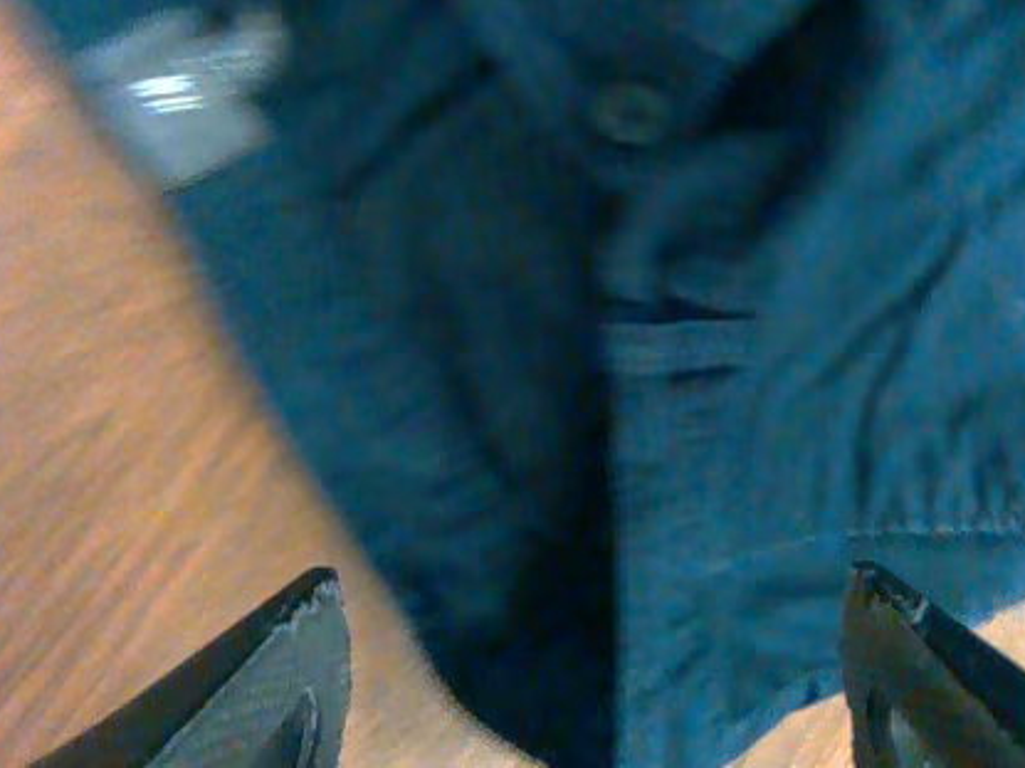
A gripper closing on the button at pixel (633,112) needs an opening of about 2.2 centimetres.
